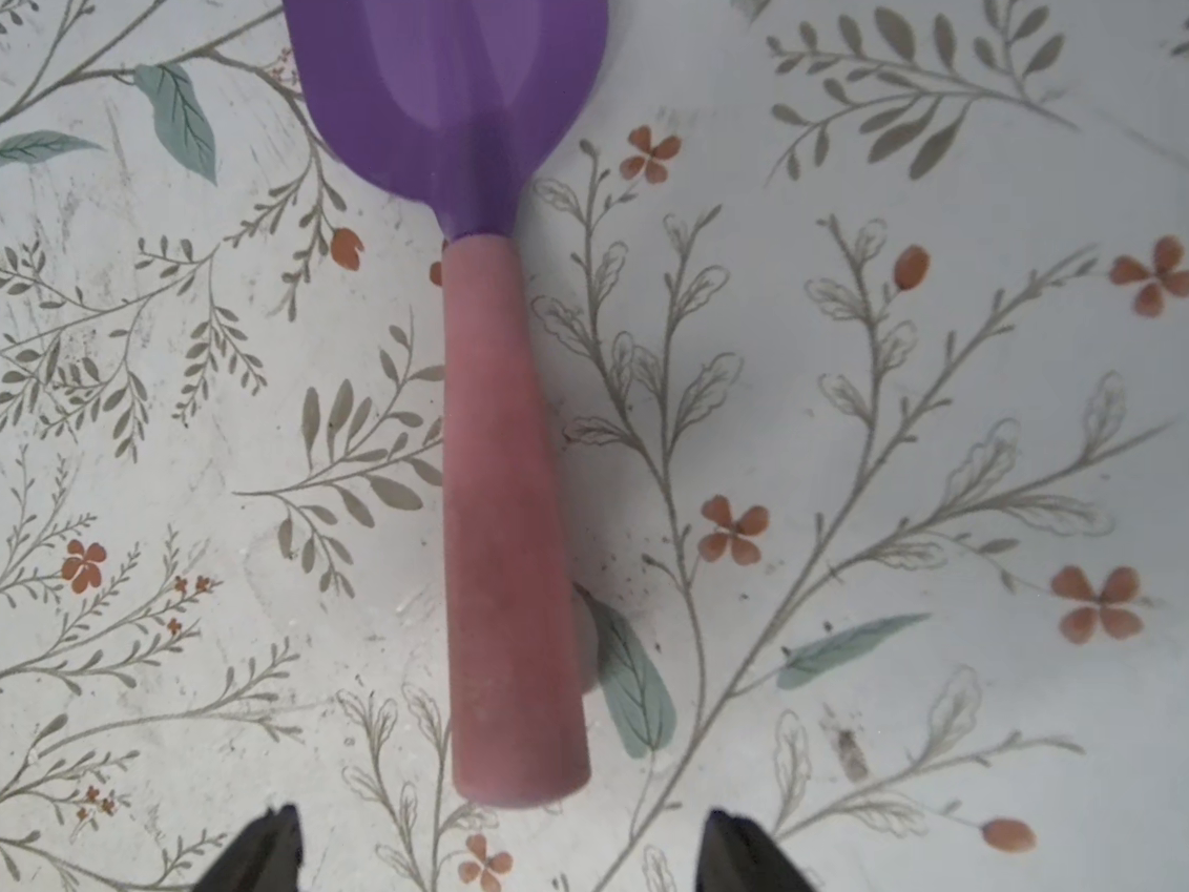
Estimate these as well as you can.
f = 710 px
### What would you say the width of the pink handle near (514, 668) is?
22 mm.

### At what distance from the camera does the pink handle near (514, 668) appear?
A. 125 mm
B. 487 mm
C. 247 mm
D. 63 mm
A.

